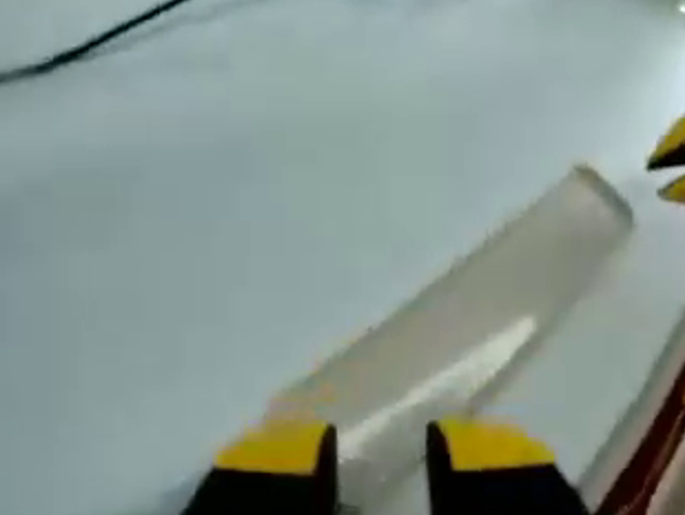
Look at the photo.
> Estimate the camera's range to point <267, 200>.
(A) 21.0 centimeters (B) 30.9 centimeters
(A) 21.0 centimeters
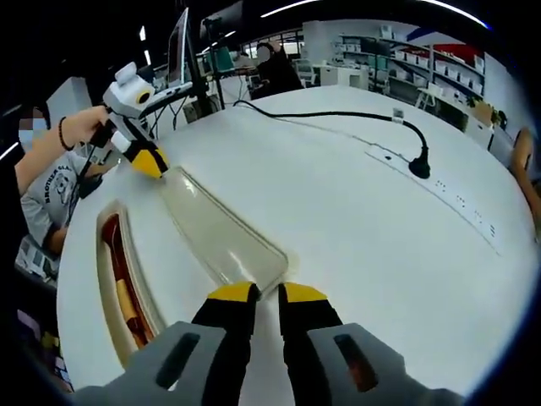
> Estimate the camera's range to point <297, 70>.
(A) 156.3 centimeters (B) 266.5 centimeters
(B) 266.5 centimeters
